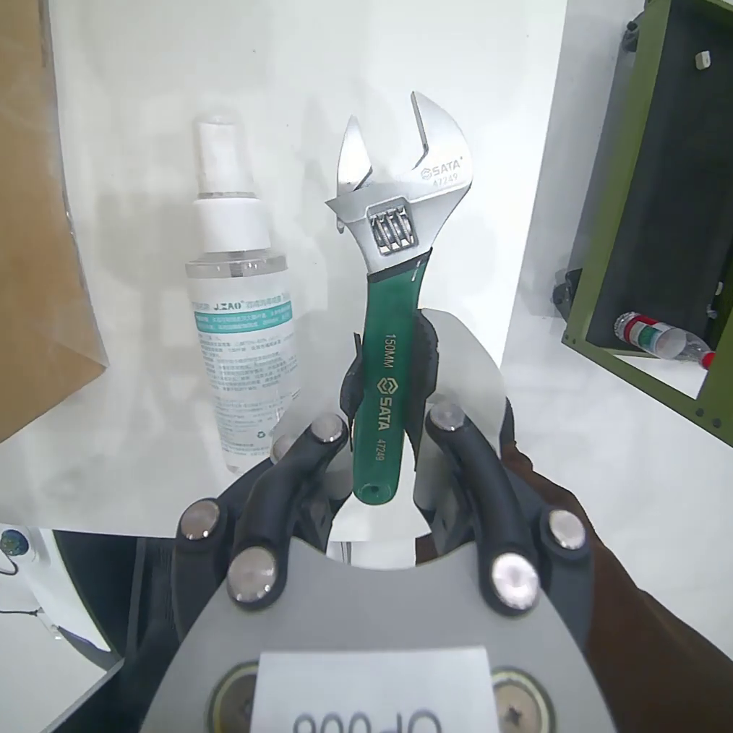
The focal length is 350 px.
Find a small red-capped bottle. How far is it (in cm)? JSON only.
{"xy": [658, 335], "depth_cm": 63.4}
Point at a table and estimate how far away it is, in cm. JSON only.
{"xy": [483, 45], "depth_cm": 13.7}
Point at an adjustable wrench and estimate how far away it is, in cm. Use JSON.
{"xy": [395, 209], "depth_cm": 10.6}
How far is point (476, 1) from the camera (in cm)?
13.1
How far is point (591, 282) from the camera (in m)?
0.688
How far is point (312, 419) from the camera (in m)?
0.091
